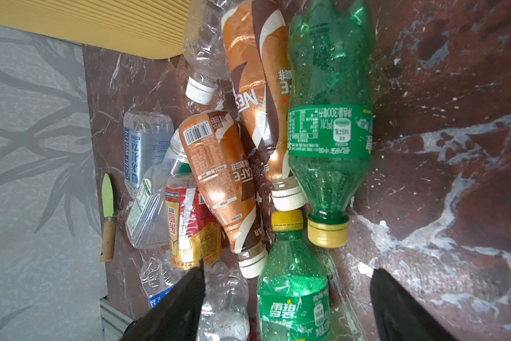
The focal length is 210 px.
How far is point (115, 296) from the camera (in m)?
0.538
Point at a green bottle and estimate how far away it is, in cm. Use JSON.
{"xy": [331, 39], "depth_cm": 13.7}
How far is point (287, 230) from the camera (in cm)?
19.4
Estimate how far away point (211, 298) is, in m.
0.223
